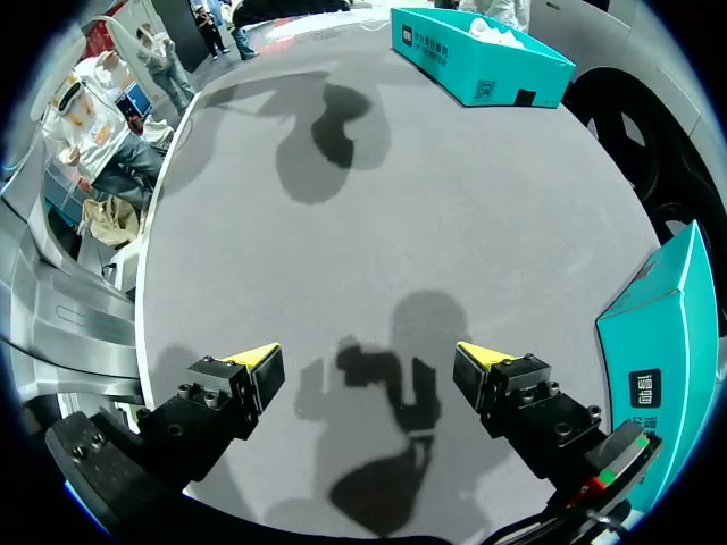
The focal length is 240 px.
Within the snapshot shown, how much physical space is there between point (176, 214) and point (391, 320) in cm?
38.7

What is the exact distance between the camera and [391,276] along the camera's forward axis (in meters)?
0.24

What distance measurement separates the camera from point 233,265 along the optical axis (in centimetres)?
26.2

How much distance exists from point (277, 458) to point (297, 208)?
0.29 metres

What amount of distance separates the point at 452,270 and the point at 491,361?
16.9 cm

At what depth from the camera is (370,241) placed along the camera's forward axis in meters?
0.26

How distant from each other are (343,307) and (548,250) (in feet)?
0.83

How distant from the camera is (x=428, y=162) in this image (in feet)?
0.97

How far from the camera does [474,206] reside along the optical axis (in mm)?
265

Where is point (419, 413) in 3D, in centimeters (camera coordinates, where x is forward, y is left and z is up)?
(19.0, -4.8, -14.4)

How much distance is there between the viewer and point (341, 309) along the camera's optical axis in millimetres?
234

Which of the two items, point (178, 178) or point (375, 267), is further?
point (178, 178)

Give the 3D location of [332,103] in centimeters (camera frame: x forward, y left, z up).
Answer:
(36.8, 6.7, 28.7)

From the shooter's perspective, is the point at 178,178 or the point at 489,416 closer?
the point at 489,416

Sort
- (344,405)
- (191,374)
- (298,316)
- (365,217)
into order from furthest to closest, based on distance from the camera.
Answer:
1. (365,217)
2. (298,316)
3. (344,405)
4. (191,374)

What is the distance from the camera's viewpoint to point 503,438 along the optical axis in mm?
166

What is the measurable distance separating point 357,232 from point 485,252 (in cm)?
14.4

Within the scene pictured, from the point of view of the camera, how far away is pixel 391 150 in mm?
307

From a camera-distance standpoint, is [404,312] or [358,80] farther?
[358,80]

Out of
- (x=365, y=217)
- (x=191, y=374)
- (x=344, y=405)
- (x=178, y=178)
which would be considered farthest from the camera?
(x=178, y=178)

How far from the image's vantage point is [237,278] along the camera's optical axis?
25.5cm

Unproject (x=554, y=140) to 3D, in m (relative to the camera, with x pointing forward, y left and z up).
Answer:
(0.310, -0.352, 0.229)

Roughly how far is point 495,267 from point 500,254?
0.055 ft
